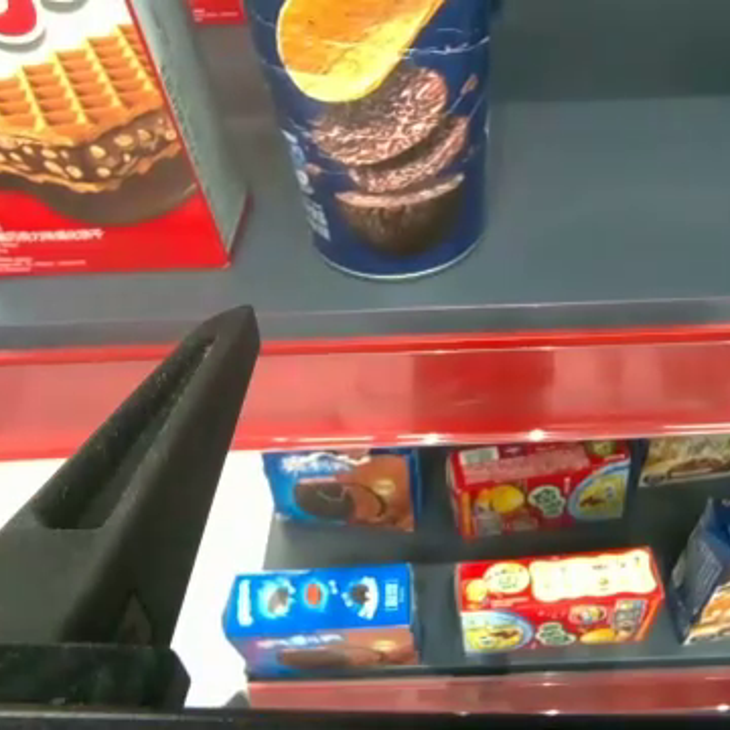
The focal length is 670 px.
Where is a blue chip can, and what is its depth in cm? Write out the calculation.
Position in the image: (392, 140)
Opposite edges: (284, 139), (485, 139)
Size in pixels = 485 - 284 = 201 px
Real size ~ 6.3 cm
Distance from the camera = focal length * real size / size in pixels = 670 * 6.3 / 201 = 21.0 cm
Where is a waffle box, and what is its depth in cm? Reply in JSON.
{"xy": [55, 122], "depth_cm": 19.7}
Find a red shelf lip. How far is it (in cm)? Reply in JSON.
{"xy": [483, 376], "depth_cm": 22.0}
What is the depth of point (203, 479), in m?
0.102
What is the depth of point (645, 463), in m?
0.586
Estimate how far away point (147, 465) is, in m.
0.086
